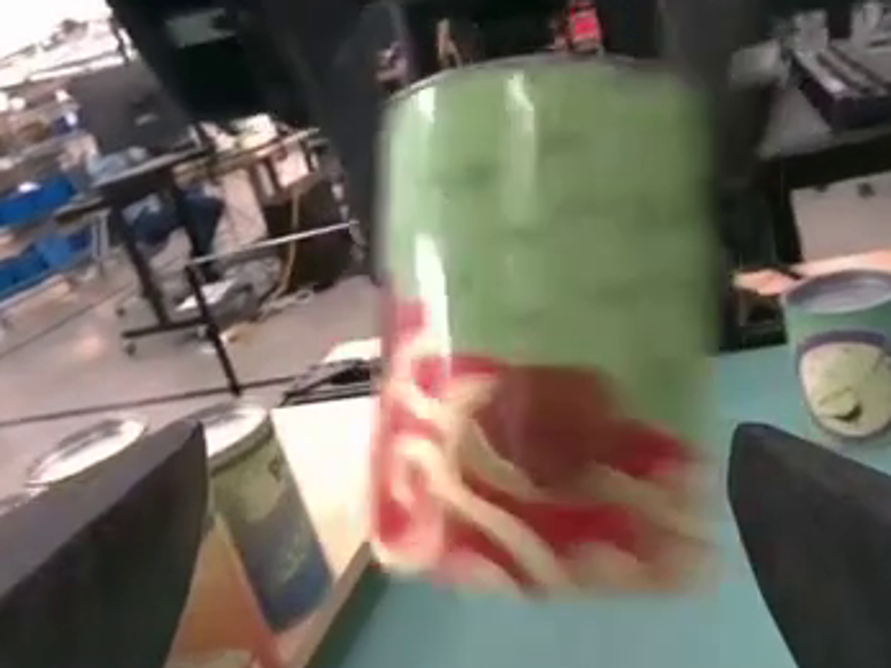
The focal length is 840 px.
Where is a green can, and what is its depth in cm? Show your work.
Pixel: (843, 304)
Endpoints: (840, 270), (865, 446)
Size in pixels = sqrt((865 - 840)^2 + (446 - 270)^2) = 178 px
Actual size: about 9.9 cm
Depth = focal length * actual size / size in pixels = 840 * 9.9 / 178 = 46.7 cm
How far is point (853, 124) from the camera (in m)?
0.863
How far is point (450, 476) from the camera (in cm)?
12.3
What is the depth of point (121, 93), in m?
4.046
